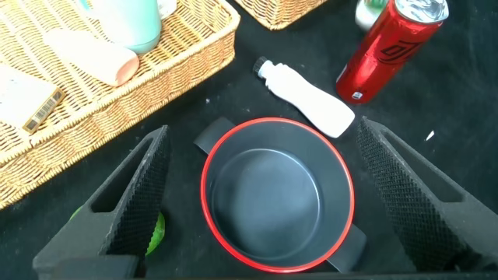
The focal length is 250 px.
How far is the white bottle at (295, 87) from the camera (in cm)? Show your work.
True span ≈ 15.1 cm
Opposite edges: (259, 58), (346, 128)
Span in the image = √((346 - 259)² + (128 - 58)²) = 112 px
Depth = focal length × true span / span in the image = 250 × 15.1 / 112 = 33.7 cm
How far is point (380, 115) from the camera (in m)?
0.365
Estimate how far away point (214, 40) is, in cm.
30.8
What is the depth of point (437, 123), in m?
0.370
